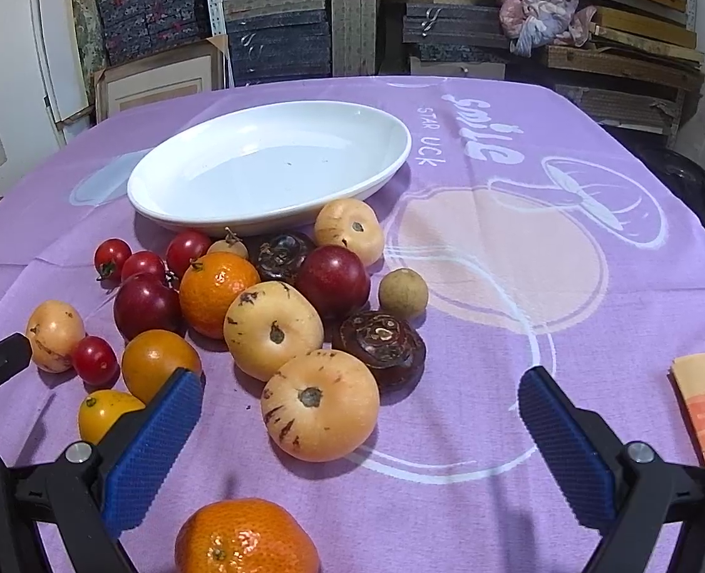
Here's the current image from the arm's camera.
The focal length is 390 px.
Where in the image can you see a speckled yellow fruit?
=> <320, 403>
What depth would a depth sensor at the camera report for the tangerine @ <246, 559> in centimetres?
=> 8.9 cm
